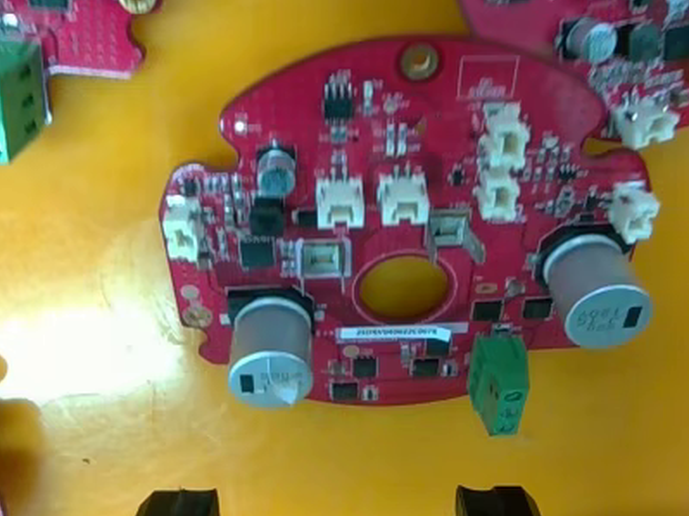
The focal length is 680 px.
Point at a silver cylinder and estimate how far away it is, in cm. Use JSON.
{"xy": [593, 289], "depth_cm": 12.1}
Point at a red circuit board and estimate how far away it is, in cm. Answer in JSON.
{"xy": [372, 121], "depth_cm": 11.7}
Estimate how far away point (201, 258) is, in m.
0.13
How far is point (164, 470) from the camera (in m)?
0.16
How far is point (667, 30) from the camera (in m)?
0.12
